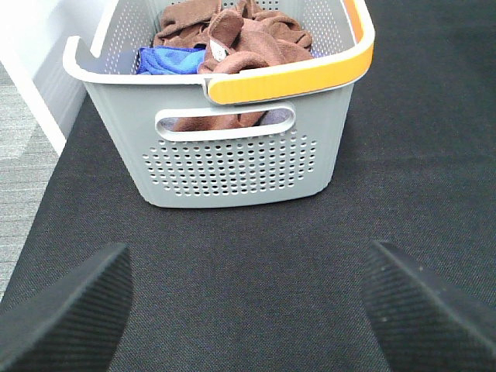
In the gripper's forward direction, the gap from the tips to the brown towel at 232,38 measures 405 mm.
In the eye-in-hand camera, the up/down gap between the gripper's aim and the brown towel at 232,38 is 55 mm up.
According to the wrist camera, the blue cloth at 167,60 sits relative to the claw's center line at 27 mm up.
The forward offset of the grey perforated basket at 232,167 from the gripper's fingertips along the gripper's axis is 259 mm.
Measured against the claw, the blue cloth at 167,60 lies left.
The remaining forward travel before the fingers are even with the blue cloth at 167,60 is 424 mm.
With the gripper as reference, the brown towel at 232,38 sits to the left.
